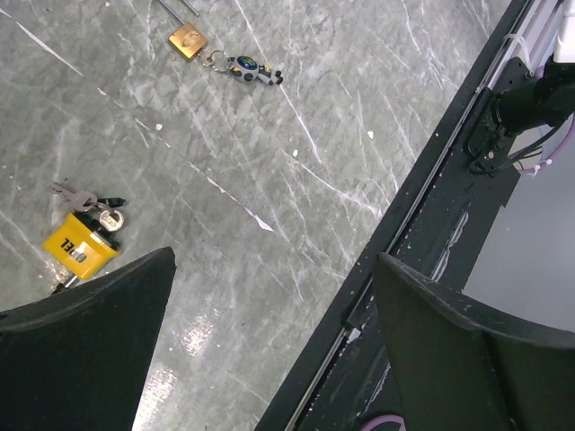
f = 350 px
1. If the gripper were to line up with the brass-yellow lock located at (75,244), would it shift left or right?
left
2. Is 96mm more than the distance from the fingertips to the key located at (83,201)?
nope
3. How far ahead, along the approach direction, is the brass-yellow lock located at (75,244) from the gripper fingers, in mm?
76
